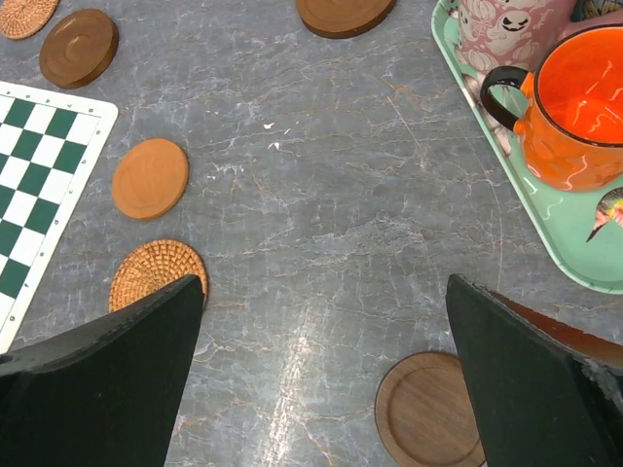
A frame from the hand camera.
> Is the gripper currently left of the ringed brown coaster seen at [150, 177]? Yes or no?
no
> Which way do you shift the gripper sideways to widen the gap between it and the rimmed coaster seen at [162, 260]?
right
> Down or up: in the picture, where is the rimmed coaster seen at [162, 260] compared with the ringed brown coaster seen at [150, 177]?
down
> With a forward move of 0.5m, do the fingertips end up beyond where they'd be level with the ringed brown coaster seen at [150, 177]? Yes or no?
yes
